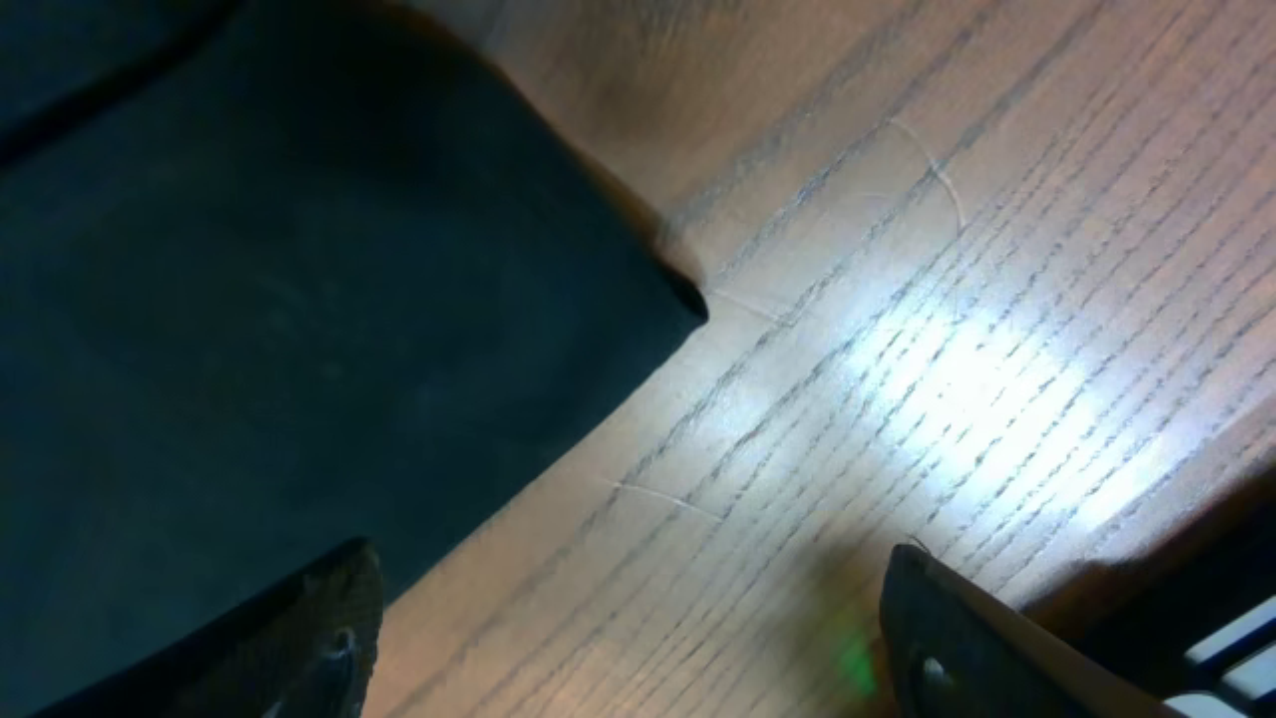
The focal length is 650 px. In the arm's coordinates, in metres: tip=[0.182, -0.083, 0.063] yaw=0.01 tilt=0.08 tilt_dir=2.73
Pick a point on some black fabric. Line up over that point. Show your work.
Black fabric: pixel (339, 302)
Spot straight below the gripper: (657, 375)
Offset right in the picture: about -0.081 m
Offset up in the picture: about 0.017 m
Picture right, in the arm's axes = (cos(yaw), sin(yaw)) = (cos(0.01), sin(0.01)) = (1.000, 0.010)
Picture up, in the arm's axes = (-sin(yaw), cos(yaw)) = (-0.010, 1.000)
Move = offset right * picture right + offset up * picture up = -0.081 * (1.000, 0.010) + 0.017 * (-0.010, 1.000) = (-0.081, 0.016) m
New position = tip + move = (0.182, -0.083) + (-0.081, 0.016) = (0.101, -0.067) m
Distance to move = sqrt((-0.081)^2 + 0.016^2) = 0.083 m
Lined up to begin with (within 0.02 m)? 0.083 >= 0.02, so no
